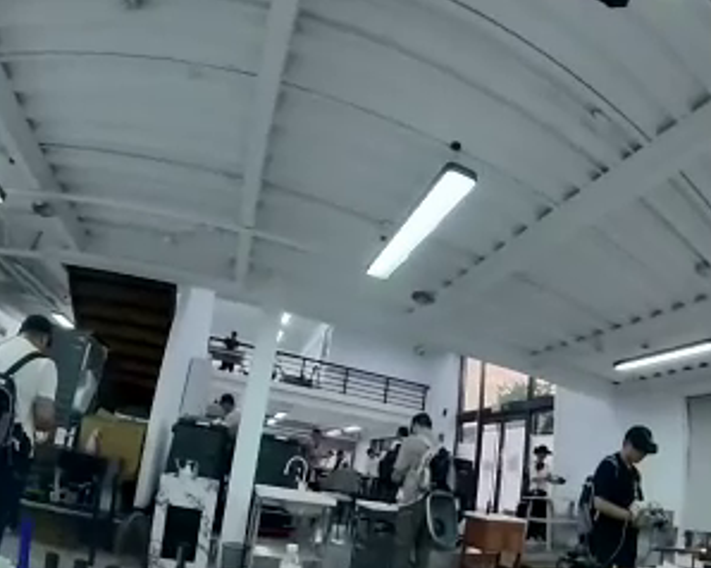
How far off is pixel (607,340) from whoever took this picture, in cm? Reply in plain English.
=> The z-distance from the camera to pixel (607,340) is 358.0cm.
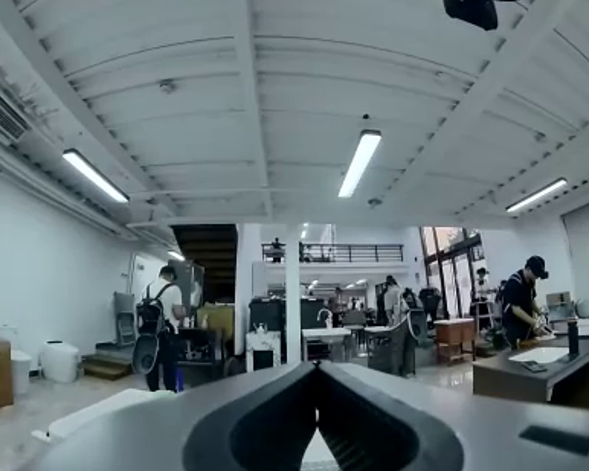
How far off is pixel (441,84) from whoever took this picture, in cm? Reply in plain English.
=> The z-distance from the camera to pixel (441,84) is 154.8cm.
